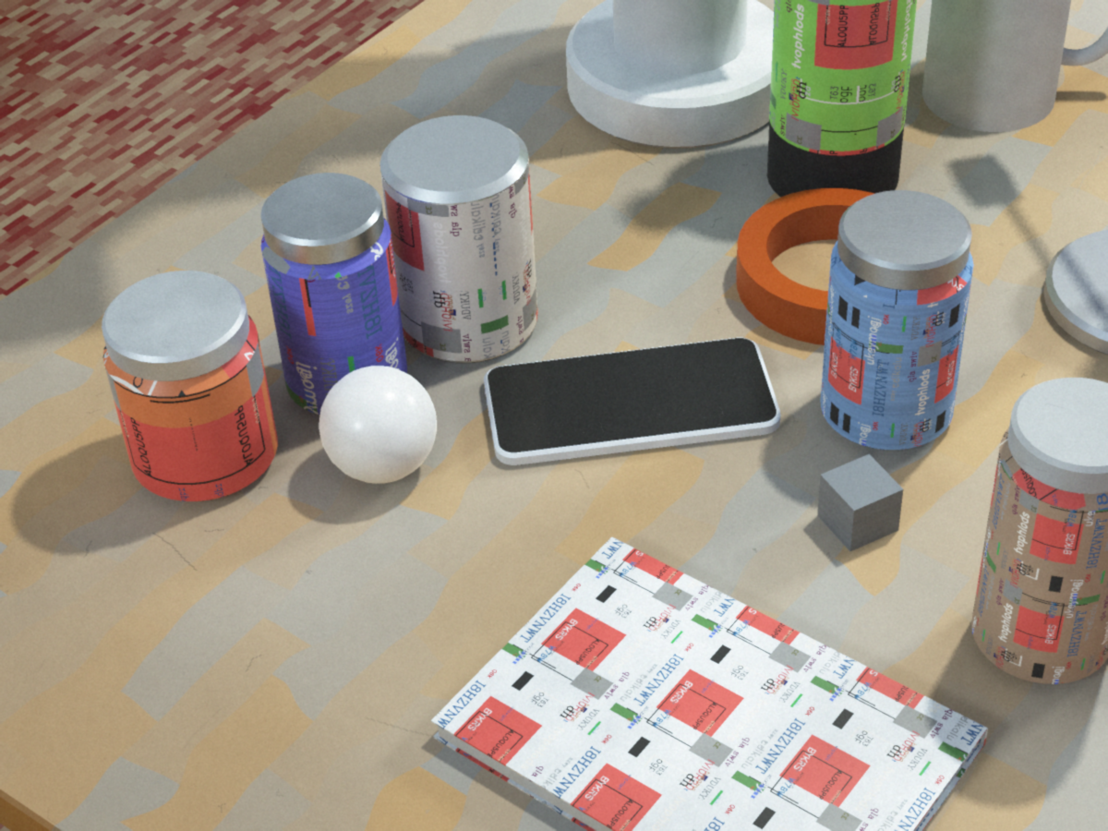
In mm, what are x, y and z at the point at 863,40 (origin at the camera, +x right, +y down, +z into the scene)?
(163, -197, 1007)

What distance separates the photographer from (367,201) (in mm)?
916

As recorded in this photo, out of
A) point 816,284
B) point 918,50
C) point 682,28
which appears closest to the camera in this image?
point 816,284

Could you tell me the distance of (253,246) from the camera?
3.554 feet

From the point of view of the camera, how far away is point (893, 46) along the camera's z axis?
1.018m

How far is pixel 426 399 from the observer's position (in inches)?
36.14

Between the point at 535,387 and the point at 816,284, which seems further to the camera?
the point at 816,284

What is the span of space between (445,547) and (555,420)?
9.3 centimetres

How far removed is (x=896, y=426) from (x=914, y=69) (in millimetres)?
352

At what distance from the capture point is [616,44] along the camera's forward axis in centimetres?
115.0

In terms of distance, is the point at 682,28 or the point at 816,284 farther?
the point at 682,28

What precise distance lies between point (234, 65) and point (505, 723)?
227.1cm

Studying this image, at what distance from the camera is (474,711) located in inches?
32.13

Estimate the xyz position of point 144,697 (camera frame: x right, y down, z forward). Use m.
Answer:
(-0.180, 0.124, 0.844)

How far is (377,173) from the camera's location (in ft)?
3.710

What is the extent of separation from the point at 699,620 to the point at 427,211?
0.242 meters

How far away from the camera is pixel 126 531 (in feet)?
3.020

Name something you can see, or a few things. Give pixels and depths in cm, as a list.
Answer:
- book [700, 716]: 80.9 cm
- block [860, 502]: 87.7 cm
